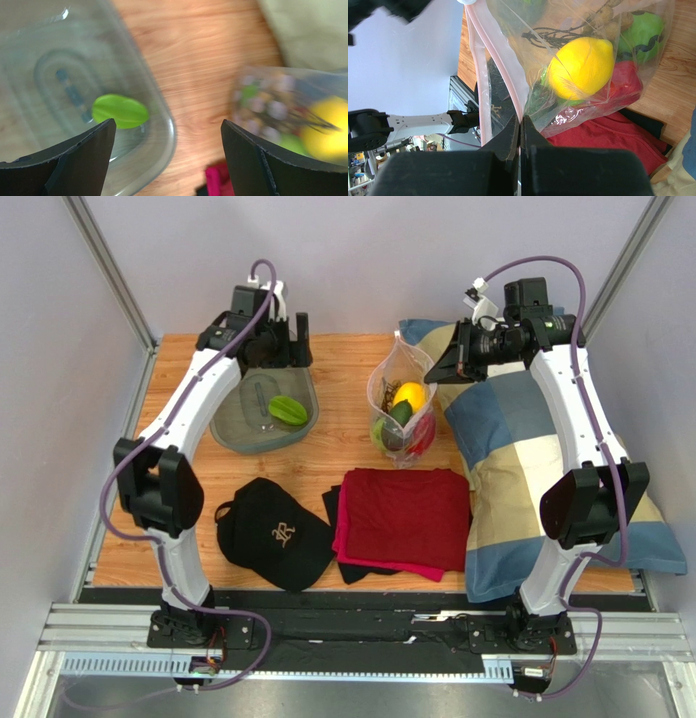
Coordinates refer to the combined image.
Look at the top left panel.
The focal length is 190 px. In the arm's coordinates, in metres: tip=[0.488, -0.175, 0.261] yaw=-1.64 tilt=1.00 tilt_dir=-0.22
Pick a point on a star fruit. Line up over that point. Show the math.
Star fruit: at (120, 111)
Where the gripper would land: (143, 121)
Gap right in the picture: about -0.040 m
Gap up in the picture: about 0.015 m
Picture right, in the arm's axes = (cos(yaw), sin(yaw)) = (cos(-1.64), sin(-1.64)) = (-0.069, -0.998)
Picture up, in the arm's axes = (-sin(yaw), cos(yaw)) = (0.998, -0.069)
Move = gap right * picture right + gap up * picture up = -0.040 * (-0.069, -0.998) + 0.015 * (0.998, -0.069) = (0.018, 0.039) m
Goal = tip + move = (0.488, -0.175) + (0.018, 0.039) = (0.506, -0.136) m
Length of the move = sqrt(0.018^2 + 0.039^2) = 0.043 m
Lined up before the move (within 0.02 m)? 0.043 >= 0.02, so no
